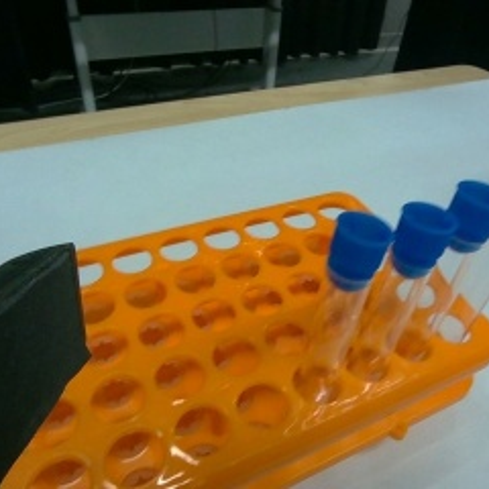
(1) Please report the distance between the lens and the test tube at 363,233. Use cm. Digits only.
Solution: 12
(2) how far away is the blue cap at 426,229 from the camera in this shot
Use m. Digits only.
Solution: 0.12
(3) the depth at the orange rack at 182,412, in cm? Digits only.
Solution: 15
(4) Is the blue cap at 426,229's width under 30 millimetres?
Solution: Yes.
